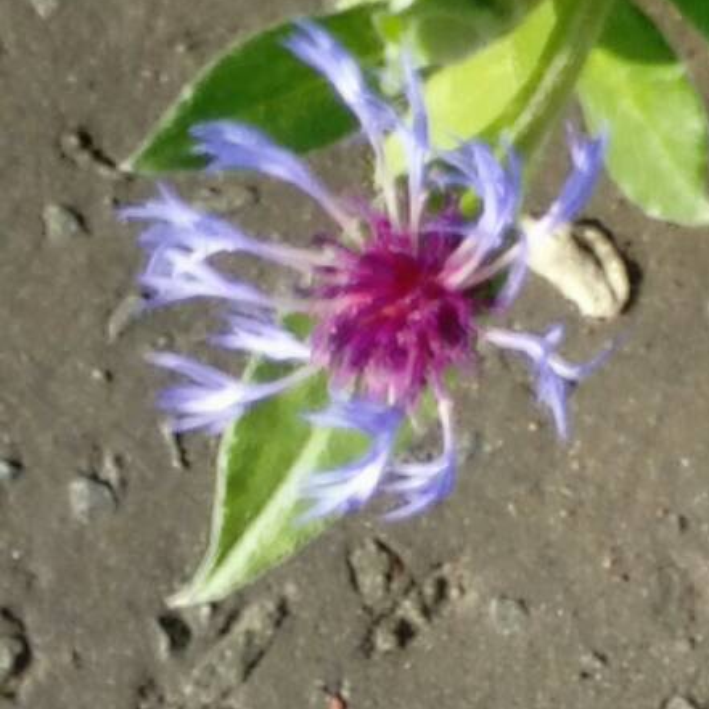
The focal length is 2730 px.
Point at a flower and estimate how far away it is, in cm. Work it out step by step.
Position in the image: (364, 288)
Opposite edges: (161, 394), (595, 182)
Size in pixels = √((595 - 161)² + (394 - 182)²) = 483 px
Real size ≈ 4.9 cm
Distance = focal length × real size / size in pixels = 2730 × 4.9 / 483 = 27.7 cm
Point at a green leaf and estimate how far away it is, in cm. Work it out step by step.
Position in the image: (264, 95)
Opposite edges: (126, 163), (380, 40)
Size in pixels = √((380 - 126)² + (163 - 40)²) = 282 px
Real size ≈ 3.0 cm
Distance = focal length × real size / size in pixels = 2730 × 3.0 / 282 = 29.0 cm
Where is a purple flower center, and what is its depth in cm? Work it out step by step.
Position in the image: (394, 311)
Opposite edges: (364, 394), (433, 219)
Size in pixels = √((433 - 364)² + (394 - 219)²) = 188 px
Real size ≈ 1.9 cm
Distance = focal length × real size / size in pixels = 2730 × 1.9 / 188 = 27.6 cm
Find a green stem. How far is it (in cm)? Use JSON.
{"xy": [565, 45], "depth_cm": 30.3}
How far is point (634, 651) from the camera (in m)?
0.401
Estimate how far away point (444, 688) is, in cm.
40.2
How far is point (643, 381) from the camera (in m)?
0.397
